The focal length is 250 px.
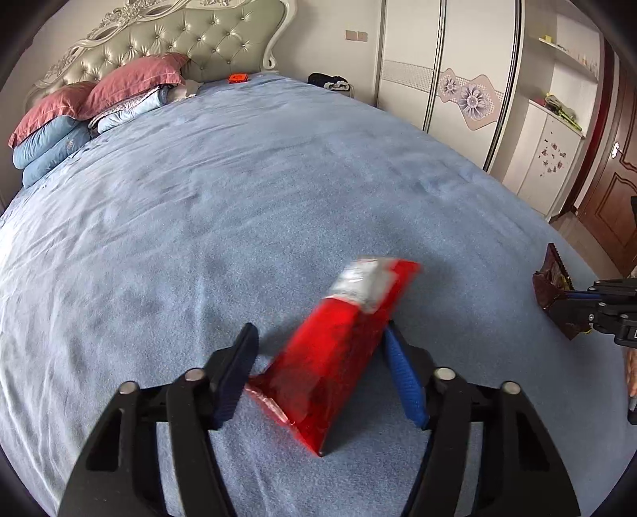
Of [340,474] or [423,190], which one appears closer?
[340,474]

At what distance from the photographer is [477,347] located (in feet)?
0.390

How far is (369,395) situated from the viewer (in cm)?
10.4

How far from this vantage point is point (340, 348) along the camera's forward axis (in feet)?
0.310

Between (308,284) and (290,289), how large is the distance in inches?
0.46

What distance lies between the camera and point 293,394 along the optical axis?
0.084 meters

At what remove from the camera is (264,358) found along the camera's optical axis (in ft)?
0.388

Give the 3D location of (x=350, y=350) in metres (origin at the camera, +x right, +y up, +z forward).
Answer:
(0.012, -0.035, 0.096)

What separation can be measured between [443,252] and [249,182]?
0.195m

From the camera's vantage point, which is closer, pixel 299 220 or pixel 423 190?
pixel 299 220

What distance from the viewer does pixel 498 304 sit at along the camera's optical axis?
0.139 metres

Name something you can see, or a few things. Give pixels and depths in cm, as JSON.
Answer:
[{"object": "wardrobe", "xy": [450, 80], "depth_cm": 104.7}]

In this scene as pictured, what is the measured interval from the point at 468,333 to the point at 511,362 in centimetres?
3.8

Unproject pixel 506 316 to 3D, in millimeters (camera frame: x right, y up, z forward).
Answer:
(129, -35, 131)

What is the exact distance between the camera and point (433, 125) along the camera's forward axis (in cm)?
136.3

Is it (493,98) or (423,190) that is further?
(493,98)

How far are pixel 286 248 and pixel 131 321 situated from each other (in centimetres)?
12.5

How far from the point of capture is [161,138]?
392mm
